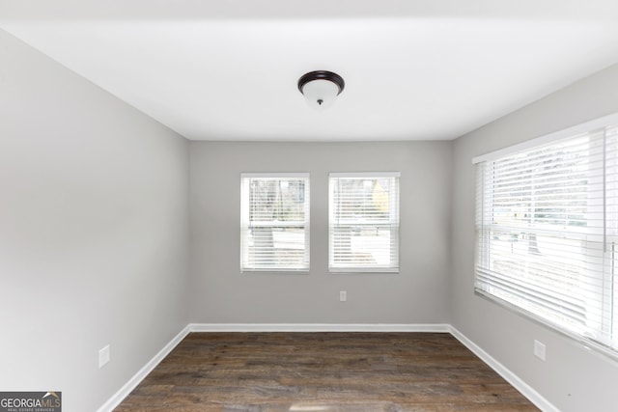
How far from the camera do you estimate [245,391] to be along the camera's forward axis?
2217 millimetres

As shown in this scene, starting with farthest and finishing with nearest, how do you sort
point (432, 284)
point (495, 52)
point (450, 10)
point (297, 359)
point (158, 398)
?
point (432, 284) → point (297, 359) → point (158, 398) → point (495, 52) → point (450, 10)

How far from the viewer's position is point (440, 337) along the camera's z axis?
3170mm

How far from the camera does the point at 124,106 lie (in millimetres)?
2146

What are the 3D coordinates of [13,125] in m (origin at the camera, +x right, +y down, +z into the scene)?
(-1.52, -0.41, 1.36)

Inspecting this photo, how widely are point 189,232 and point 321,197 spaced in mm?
1707

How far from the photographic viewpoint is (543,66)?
156cm

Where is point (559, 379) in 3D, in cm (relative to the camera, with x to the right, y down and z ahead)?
(180, 125, 189)

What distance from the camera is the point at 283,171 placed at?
3.32 m

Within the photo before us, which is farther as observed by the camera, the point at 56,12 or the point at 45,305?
the point at 45,305

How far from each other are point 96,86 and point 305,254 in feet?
8.37

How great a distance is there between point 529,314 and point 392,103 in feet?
6.74

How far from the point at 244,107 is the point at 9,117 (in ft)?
4.50

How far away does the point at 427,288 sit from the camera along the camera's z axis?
331 cm

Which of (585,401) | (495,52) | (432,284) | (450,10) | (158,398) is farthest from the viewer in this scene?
(432,284)

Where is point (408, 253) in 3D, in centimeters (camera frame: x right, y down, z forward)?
(126, 59, 331)

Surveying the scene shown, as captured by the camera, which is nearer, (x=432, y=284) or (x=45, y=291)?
(x=45, y=291)

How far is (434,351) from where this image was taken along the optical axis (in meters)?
2.84

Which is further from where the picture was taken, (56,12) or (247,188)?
(247,188)

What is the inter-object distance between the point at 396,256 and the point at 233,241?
6.80 ft

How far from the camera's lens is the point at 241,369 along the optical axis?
8.30 feet

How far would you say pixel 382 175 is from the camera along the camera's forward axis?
10.8 feet

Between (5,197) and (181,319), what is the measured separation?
229 centimetres
